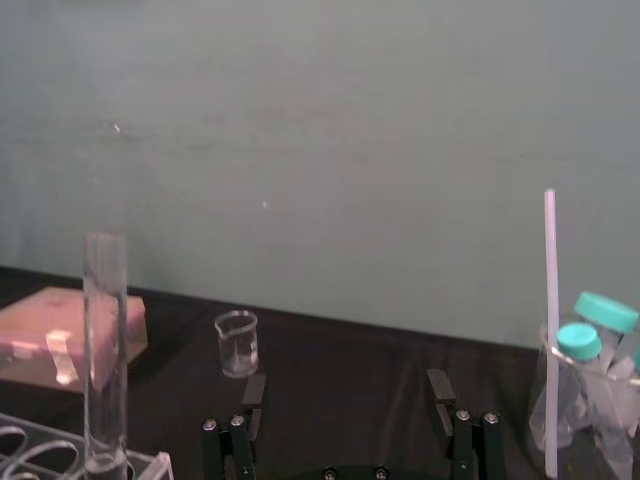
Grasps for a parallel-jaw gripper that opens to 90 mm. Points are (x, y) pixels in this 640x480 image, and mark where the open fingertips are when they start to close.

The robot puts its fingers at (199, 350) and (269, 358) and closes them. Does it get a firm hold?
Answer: Yes

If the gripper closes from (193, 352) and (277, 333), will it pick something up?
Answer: Yes

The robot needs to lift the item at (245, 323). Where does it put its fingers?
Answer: [[206, 352], [269, 343]]

